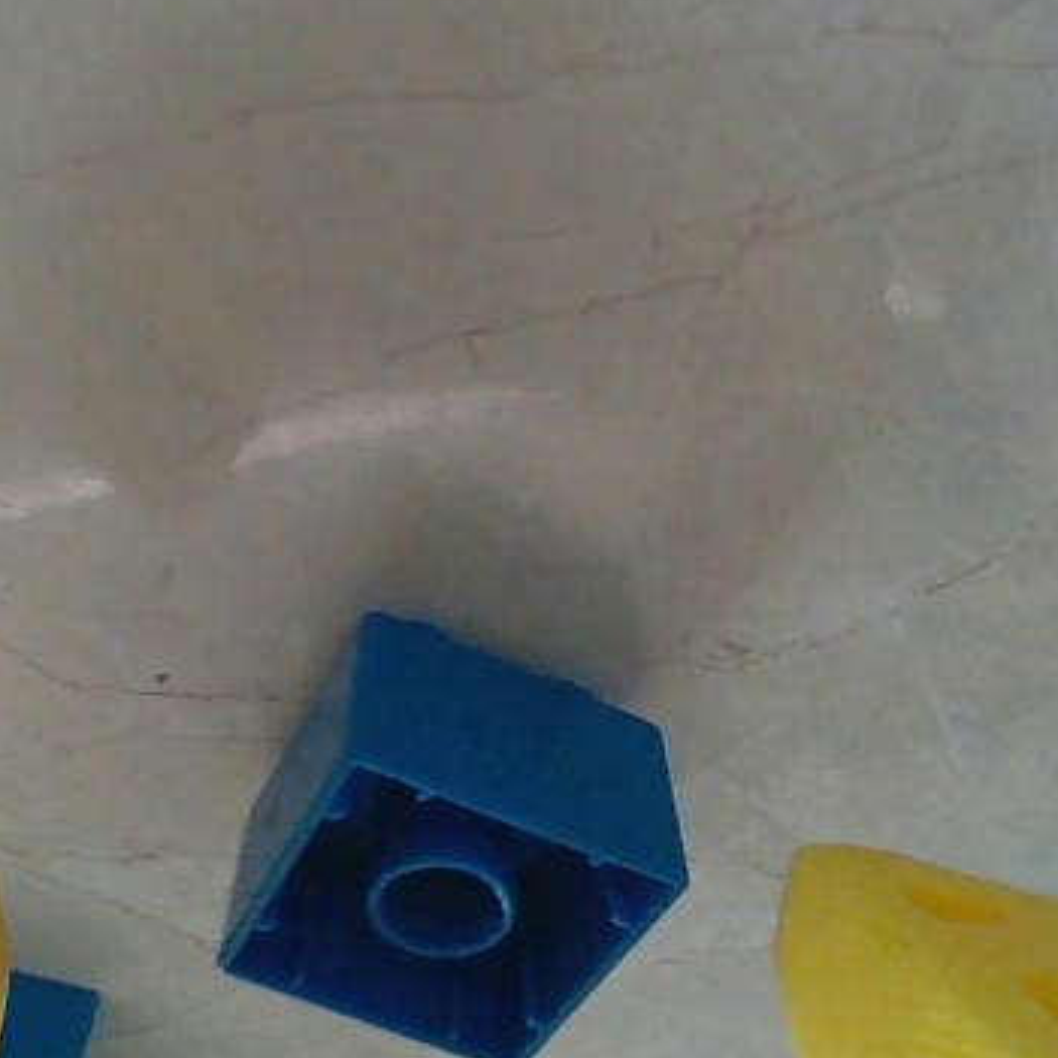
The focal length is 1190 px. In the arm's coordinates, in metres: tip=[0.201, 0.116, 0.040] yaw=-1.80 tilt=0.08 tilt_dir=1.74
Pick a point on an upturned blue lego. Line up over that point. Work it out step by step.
Upturned blue lego: at (457, 838)
Going straight down, the gripper lands at: (394, 811)
Error right in the image ≈ 0.006 m
Error up in the image ≈ -0.003 m
Image right, in the arm's axes = (cos(yaw), sin(yaw)) = (cos(-1.80), sin(-1.80)) = (-0.227, -0.974)
Image up, in the arm's axes = (-sin(yaw), cos(yaw)) = (0.974, -0.227)
Move = error right · image right + error up · image up = 0.006 · (-0.227, -0.974) + (-0.003) · (0.974, -0.227) = (-0.004, -0.005) m
Goal = tip + move = (0.201, 0.116) + (-0.004, -0.005) = (0.197, 0.111) m
Length of the move = √((-0.004)² + (-0.005)²) = 0.006 m
Lined up to begin with (within 0.02 m)? 0.006 < 0.02, so yes
